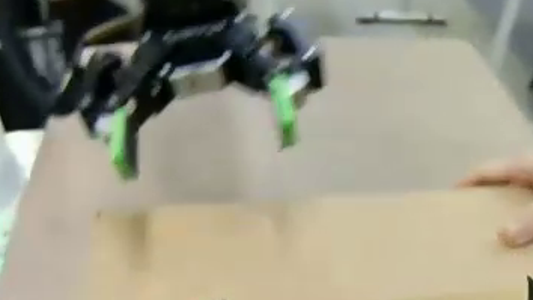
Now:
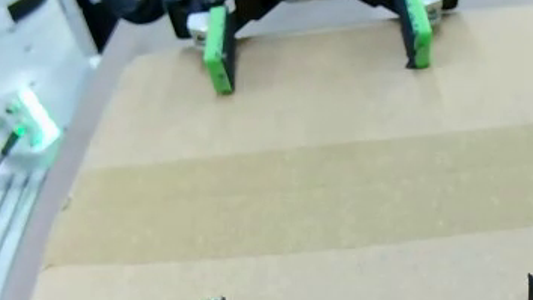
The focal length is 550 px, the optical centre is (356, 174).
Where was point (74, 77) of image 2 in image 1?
out of view
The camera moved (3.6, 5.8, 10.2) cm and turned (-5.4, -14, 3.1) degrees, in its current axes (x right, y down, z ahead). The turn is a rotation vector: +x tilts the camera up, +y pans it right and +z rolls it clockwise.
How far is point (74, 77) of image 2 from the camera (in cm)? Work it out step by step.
Match in image 1: out of view, so can't triangulate
Depth by eye ≈ 60.4 cm
